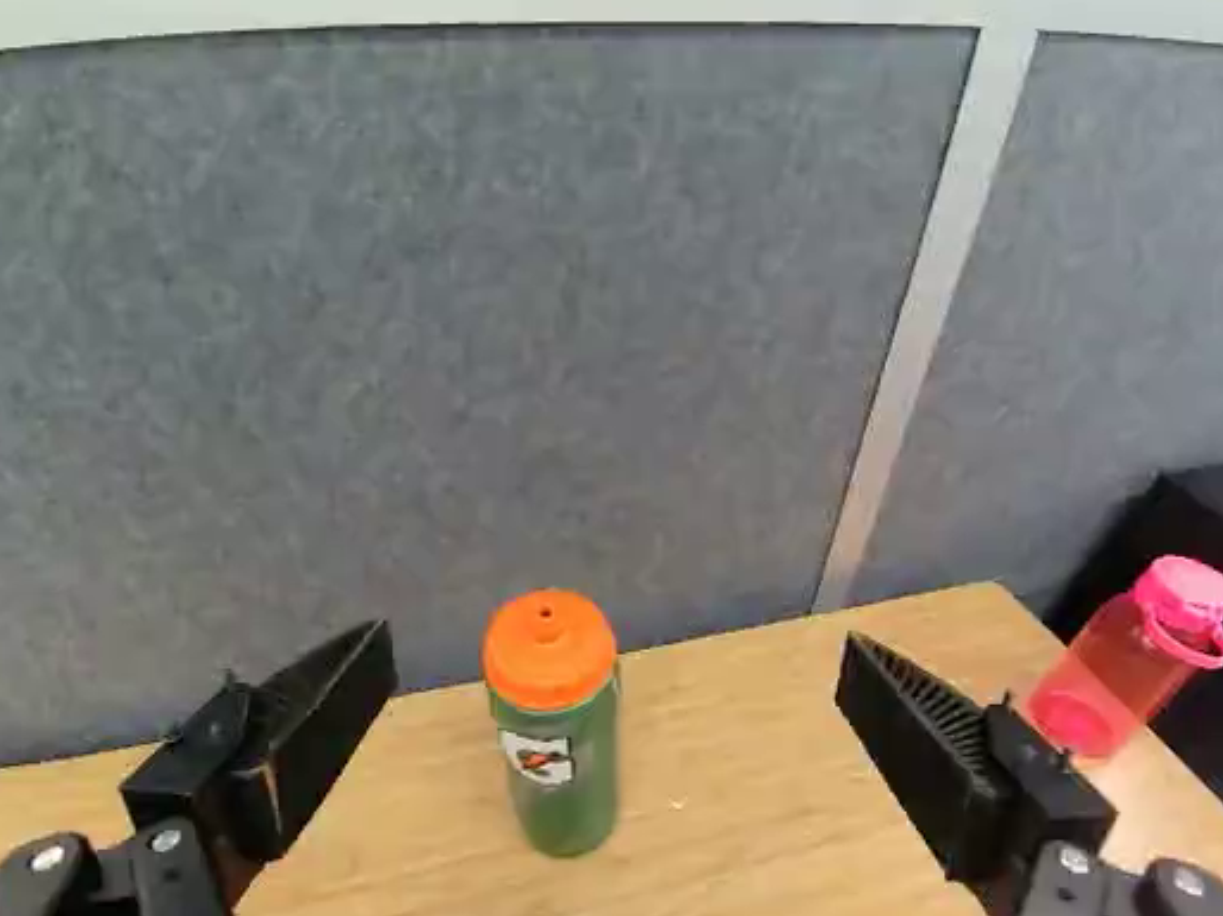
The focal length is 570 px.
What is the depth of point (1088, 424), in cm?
53.8
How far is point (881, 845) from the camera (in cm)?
40.4
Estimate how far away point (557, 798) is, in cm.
34.1
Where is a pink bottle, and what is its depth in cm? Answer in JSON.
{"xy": [1140, 648], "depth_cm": 37.8}
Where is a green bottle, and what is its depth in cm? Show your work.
Position in the image: (548, 648)
Edges: (496, 723), (615, 723)
Size in pixels = 615 − 496 = 119 px
True size ≈ 6.5 cm
Depth = focal length × true size / size in pixels = 570 × 6.5 / 119 = 31.1 cm
